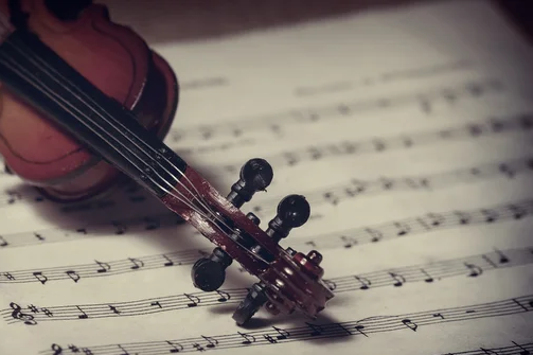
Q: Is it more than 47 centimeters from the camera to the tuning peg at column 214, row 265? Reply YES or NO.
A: NO
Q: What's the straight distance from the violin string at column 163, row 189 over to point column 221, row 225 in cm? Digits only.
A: 2
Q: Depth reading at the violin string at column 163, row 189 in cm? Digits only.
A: 27
